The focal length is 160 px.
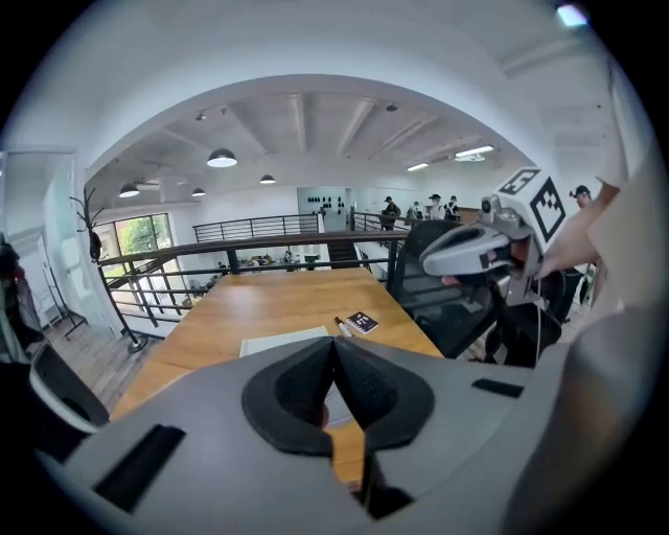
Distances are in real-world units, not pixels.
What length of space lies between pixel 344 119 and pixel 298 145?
2140mm

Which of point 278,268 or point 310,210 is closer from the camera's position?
point 278,268

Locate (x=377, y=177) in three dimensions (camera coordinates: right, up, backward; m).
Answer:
(2.035, 3.845, -6.402)

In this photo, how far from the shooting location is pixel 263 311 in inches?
25.87

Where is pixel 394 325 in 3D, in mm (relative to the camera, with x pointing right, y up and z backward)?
(242, -246, -564)

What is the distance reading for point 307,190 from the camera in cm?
633.3

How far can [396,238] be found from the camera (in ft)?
3.949

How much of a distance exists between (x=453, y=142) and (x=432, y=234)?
5.822 m

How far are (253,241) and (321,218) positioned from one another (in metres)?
5.712

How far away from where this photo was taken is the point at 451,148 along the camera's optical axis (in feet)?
12.472

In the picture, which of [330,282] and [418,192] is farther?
[418,192]

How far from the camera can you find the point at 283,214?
6357mm

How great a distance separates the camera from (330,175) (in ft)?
19.842

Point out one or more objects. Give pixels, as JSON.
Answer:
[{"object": "container", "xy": [280, 342]}]

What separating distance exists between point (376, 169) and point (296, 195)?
372.8 cm

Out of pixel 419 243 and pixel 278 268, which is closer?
pixel 419 243

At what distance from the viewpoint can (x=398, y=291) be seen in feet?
2.490

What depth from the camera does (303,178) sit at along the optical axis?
5.886 meters
